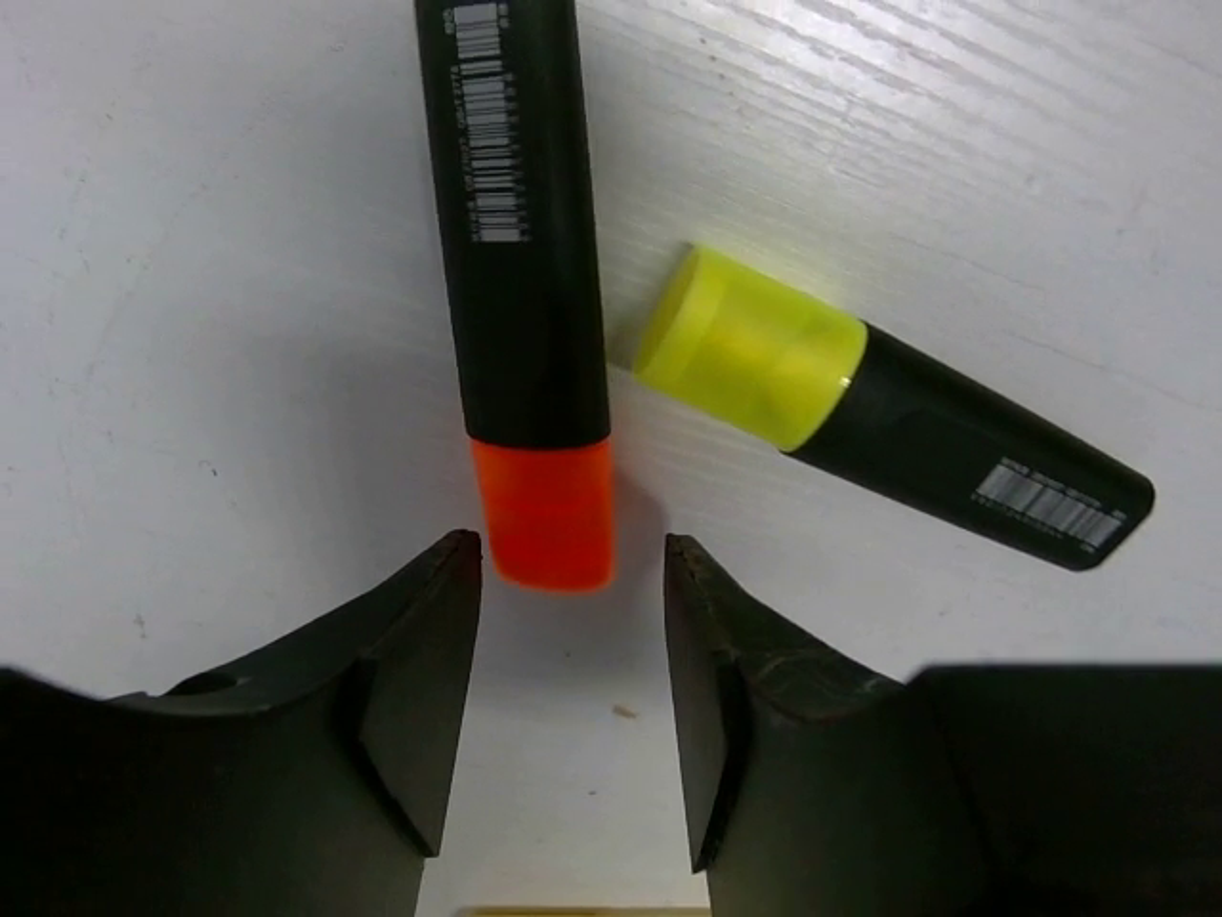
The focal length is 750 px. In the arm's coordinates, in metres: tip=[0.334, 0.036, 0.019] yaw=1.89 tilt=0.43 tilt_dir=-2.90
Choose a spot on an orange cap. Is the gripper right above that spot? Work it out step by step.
Orange cap: at (548, 497)
Spot straight below the gripper: (569, 550)
Gap right in the picture ≈ -0.003 m
Gap up in the picture ≈ 0.016 m
Picture right, in the arm's axes = (cos(yaw), sin(yaw)) = (cos(1.89), sin(1.89)) = (-0.314, 0.949)
Picture up, in the arm's axes = (-sin(yaw), cos(yaw)) = (-0.949, -0.314)
Move = gap right × picture right + gap up × picture up = -0.003 × (-0.314, 0.949) + 0.016 × (-0.949, -0.314) = (-0.014, -0.008) m
New position = tip + move = (0.334, 0.036) + (-0.014, -0.008) = (0.320, 0.028) m
Distance to move = √((-0.014)² + (-0.008)²) = 0.016 m
Lined up (within 0.02 m)? 0.016 < 0.02, so yes
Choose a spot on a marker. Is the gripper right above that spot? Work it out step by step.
Marker: at (499, 62)
Spot straight below the gripper: (569, 550)
Gap right in the picture ≈ -0.008 m
Gap up in the picture ≈ 0.086 m
Picture right, in the arm's axes = (cos(yaw), sin(yaw)) = (cos(1.89), sin(1.89)) = (-0.314, 0.949)
Picture up, in the arm's axes = (-sin(yaw), cos(yaw)) = (-0.949, -0.314)
Move = gap right × picture right + gap up × picture up = -0.008 × (-0.314, 0.949) + 0.086 × (-0.949, -0.314) = (-0.079, -0.035) m
New position = tip + move = (0.334, 0.036) + (-0.079, -0.035) = (0.255, 0.001) m
Distance to move = √((-0.079)² + (-0.035)²) = 0.086 m
Lined up (within 0.02 m)? 0.086 ≥ 0.02, so no
